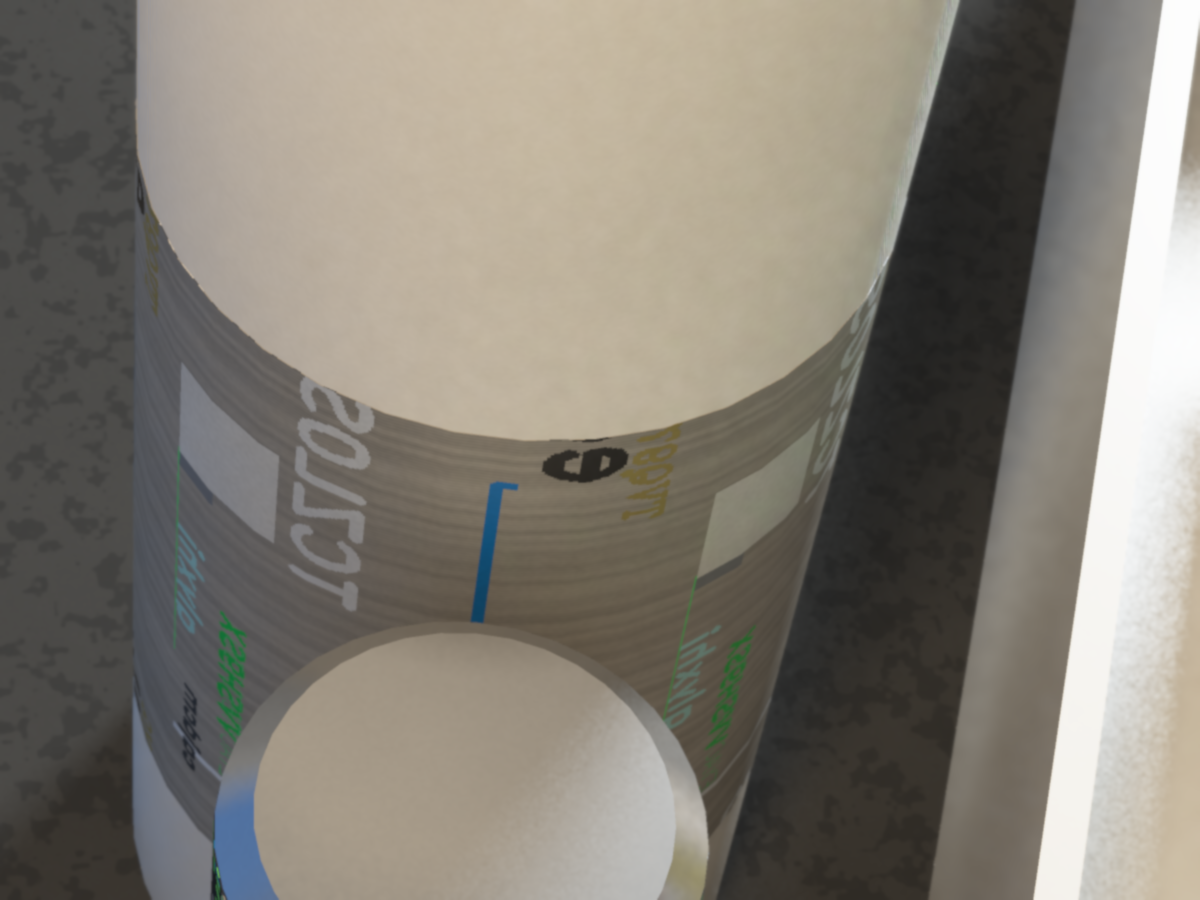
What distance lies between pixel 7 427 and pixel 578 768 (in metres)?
0.205

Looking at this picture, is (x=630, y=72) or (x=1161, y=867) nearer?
(x=630, y=72)

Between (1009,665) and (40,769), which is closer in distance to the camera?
(1009,665)

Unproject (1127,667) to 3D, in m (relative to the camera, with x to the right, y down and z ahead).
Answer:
(0.081, 0.033, 0.574)

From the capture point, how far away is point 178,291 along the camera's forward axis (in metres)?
0.413

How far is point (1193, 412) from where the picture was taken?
23.77 inches

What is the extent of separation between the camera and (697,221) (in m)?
0.373

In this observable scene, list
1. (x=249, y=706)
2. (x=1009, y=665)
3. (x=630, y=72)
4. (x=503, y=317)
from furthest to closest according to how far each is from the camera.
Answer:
(x=1009, y=665)
(x=249, y=706)
(x=503, y=317)
(x=630, y=72)

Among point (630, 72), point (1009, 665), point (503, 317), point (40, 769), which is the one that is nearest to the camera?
point (630, 72)

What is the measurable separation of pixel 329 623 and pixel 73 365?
0.541 feet

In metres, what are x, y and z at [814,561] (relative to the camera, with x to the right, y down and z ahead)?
(0.033, 0.017, 0.583)

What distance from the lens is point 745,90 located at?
358 mm

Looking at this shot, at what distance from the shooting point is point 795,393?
41.4cm

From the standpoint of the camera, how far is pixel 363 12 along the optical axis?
35.1 cm

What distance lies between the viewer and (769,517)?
1.428 ft

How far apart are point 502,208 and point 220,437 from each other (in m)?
0.068

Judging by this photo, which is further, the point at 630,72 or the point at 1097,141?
the point at 1097,141

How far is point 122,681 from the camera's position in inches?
21.93

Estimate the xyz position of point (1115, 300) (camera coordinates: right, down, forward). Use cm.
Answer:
(6.5, -1.9, 47.1)

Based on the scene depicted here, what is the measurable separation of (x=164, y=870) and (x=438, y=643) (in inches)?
5.00

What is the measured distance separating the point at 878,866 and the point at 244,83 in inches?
8.62

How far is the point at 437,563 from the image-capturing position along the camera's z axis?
1.377 feet

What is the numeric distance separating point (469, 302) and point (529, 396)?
17 mm
